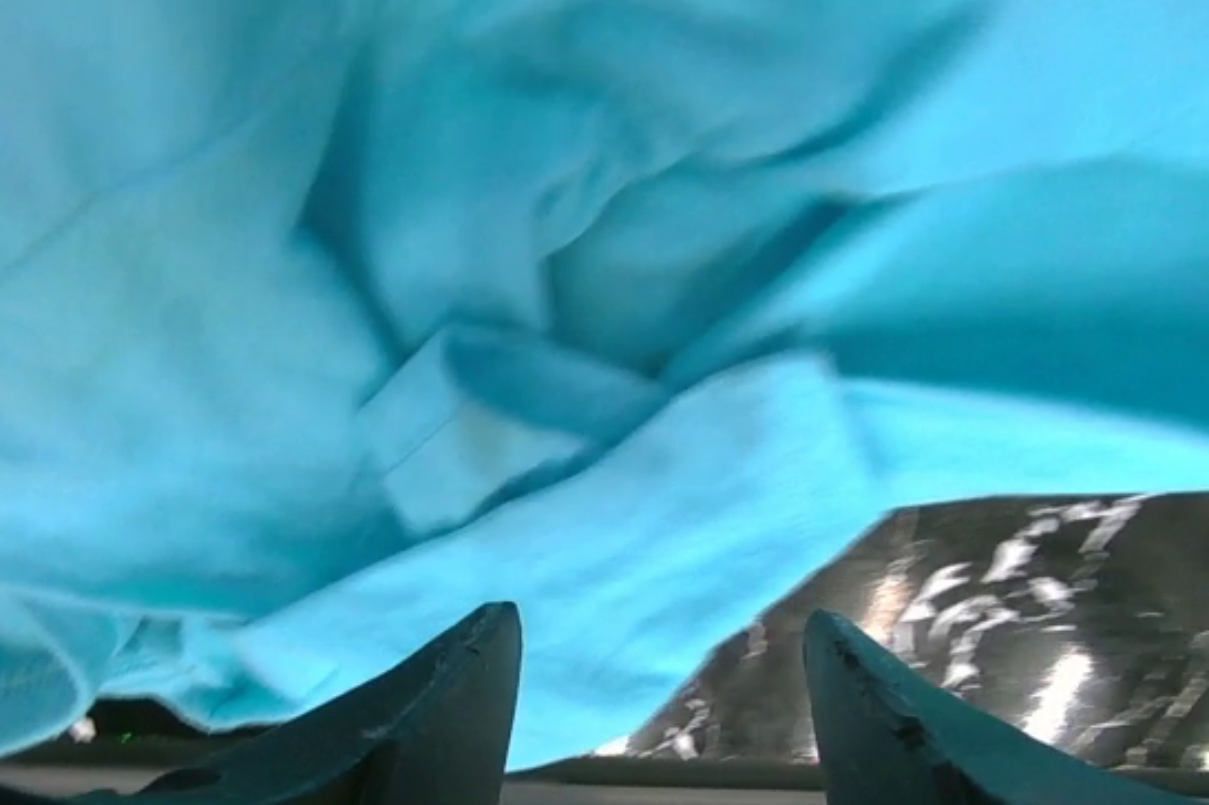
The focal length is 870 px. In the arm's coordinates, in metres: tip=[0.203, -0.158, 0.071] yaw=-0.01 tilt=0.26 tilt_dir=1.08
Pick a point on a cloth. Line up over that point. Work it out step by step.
Cloth: pixel (396, 301)
Going straight down, the gripper lands at: (643, 515)
Gap right in the picture ≈ -0.041 m
Gap up in the picture ≈ 0.047 m
Picture right, in the arm's axes = (cos(yaw), sin(yaw)) = (cos(-0.01), sin(-0.01)) = (1.000, -0.010)
Picture up, in the arm's axes = (-sin(yaw), cos(yaw)) = (0.010, 1.000)
Move = gap right · picture right + gap up · picture up = -0.041 · (1.000, -0.010) + 0.047 · (0.010, 1.000) = (-0.041, 0.047) m
Target = tip + move = (0.203, -0.158) + (-0.041, 0.047) = (0.162, -0.111) m
Length of the move = √((-0.041)² + 0.047²) = 0.062 m
Already lined up (within 0.02 m)? 0.062 ≥ 0.02, so no
